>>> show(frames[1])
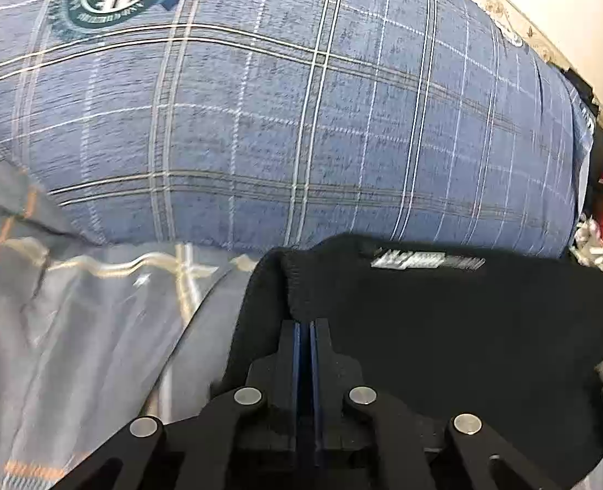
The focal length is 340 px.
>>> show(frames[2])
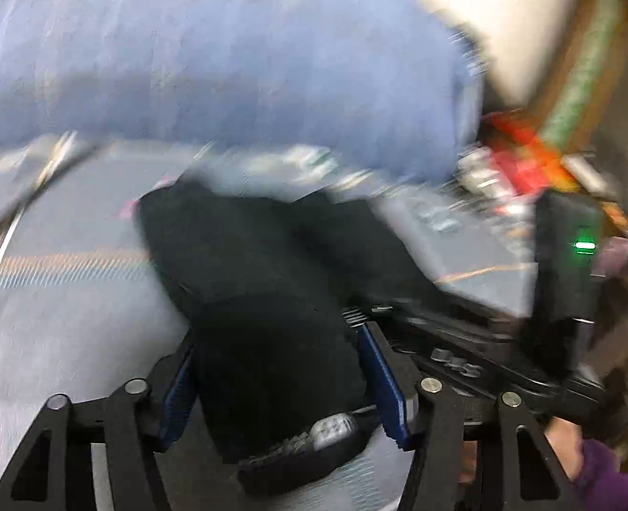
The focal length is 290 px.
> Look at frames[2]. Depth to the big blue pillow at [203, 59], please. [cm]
29.3 centimetres
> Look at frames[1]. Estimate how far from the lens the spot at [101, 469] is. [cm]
5.0 centimetres
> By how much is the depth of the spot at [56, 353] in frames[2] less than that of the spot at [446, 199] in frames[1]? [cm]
35.8 centimetres
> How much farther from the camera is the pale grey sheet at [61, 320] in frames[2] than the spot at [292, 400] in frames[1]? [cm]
4.3 centimetres
